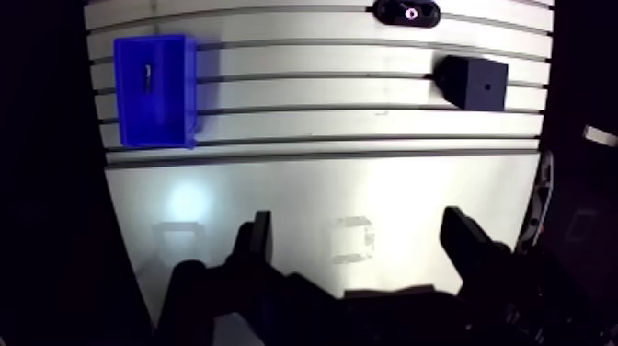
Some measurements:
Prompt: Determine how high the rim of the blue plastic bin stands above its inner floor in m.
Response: 0.076

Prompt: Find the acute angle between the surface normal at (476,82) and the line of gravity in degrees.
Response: 2

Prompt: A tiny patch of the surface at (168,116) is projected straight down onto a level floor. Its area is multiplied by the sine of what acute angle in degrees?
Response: 86

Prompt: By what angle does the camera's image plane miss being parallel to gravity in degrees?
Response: 68

